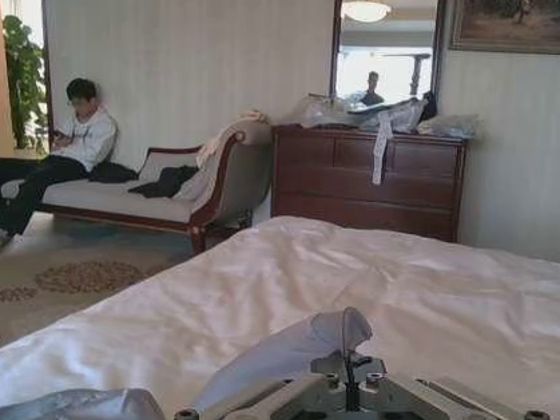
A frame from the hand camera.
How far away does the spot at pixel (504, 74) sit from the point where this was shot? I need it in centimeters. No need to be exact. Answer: 320
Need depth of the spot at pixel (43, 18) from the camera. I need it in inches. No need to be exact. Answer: 174
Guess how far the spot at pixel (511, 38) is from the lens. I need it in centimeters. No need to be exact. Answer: 314
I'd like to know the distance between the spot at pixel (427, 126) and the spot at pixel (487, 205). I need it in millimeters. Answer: 745
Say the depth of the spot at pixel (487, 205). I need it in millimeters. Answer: 3348
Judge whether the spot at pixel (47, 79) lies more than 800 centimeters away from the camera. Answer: No
